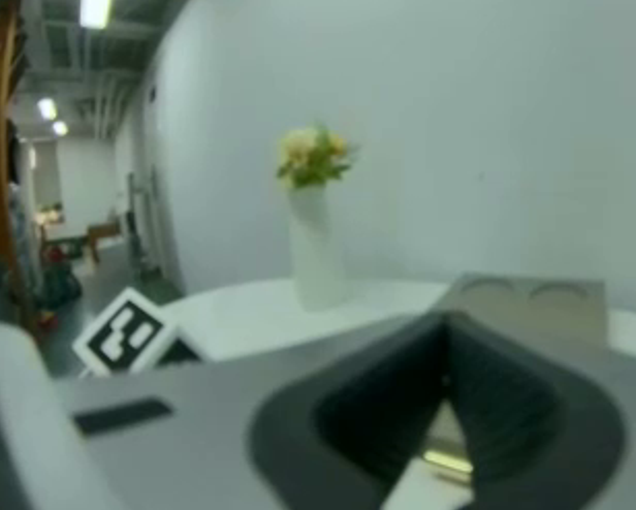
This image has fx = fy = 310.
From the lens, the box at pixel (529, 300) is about 0.382 metres away.
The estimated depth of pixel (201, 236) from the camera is 2.035 metres.
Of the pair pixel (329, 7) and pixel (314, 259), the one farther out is pixel (329, 7).
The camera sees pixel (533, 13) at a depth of 0.318 metres.
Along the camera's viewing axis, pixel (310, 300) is 0.626 metres out.
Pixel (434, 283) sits 0.650 metres from the camera.
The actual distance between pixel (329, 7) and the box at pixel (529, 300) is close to 0.875 metres.
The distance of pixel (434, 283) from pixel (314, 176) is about 0.341 metres.
